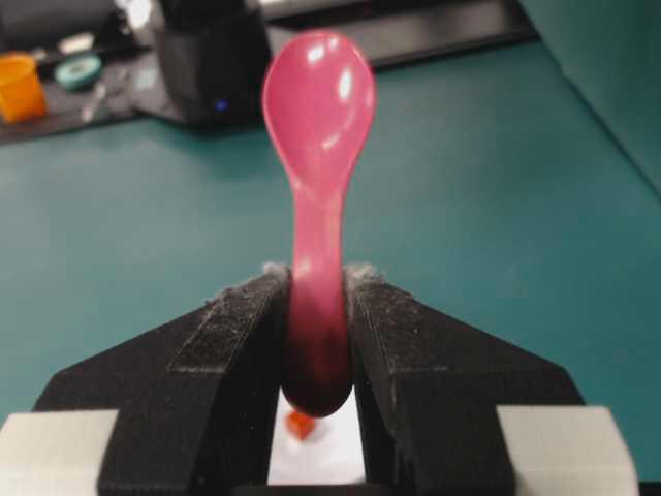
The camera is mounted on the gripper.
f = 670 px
[request] How far does the camera sit from the spot at <590, 57>? Report lengths in m. No need to be exact.
[reply] It's roughly 0.64 meters from the lens.
[request] Give me the depth of the spot at <358, 165>. Report lengths in m. No need to be exact.
[reply] Roughly 0.64 meters.
[request] Which has the lower depth value, the spot at <531, 208> or the spot at <112, 64>?
[reply] The spot at <531, 208> is closer.
[request] Depth reading at the spot at <285, 244>? Report lengths in m. No need to be exact.
[reply] Around 0.57 meters.
[request] Distance of the spot at <406, 368> from the lens? Report lengths in m. No need to be exact.
[reply] It's 0.09 meters away.
[request] What depth does the camera see the spot at <257, 219> at? Report lengths in m. No need to be exact.
[reply] About 0.59 meters.
[request] What is the direct line distance between the spot at <285, 244> and the spot at <531, 208>? Report lengths in m. No need to be exact.
[reply] Approximately 0.21 meters.
[request] In the actual world, the spot at <112, 64> is how far from the spot at <257, 219>? Report lengths in m. No need to be exact.
[reply] It's about 0.36 meters.
